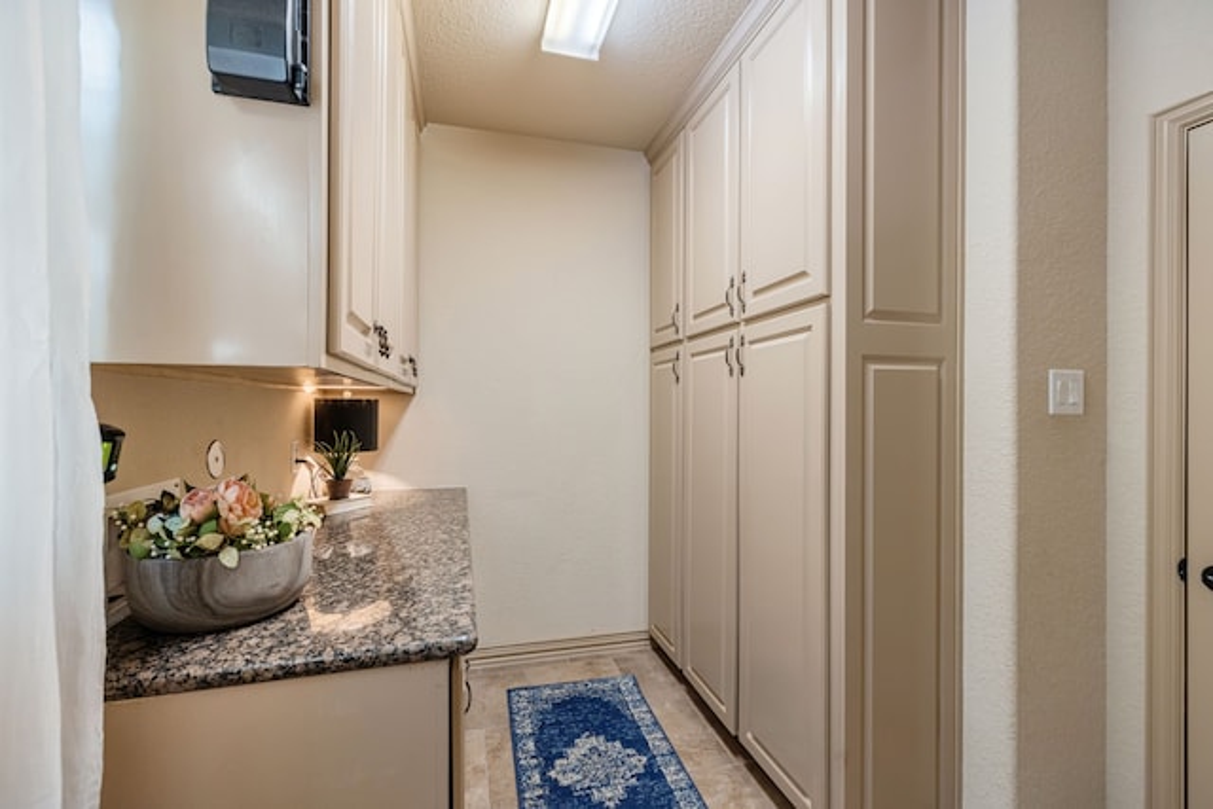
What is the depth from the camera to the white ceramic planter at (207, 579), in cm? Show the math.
Opposite edges: (125, 596), (311, 571)
Physical size across the line of sight ≈ 27.1 cm
Apparent size = √((311 − 125)² + (596 − 571)²) = 188 px
Focal length ≈ 530 px
Depth = focal length × physical size / apparent size = 530 × 27.1 / 188 = 76.4 cm
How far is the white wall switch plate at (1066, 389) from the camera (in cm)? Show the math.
Opposite edges: (1066, 369), (1066, 416)
Physical size across the line of sight ≈ 11.2 cm
Apparent size = 416 − 369 = 47 px
Depth = focal length × physical size / apparent size = 530 × 11.2 / 47 = 126.3 cm
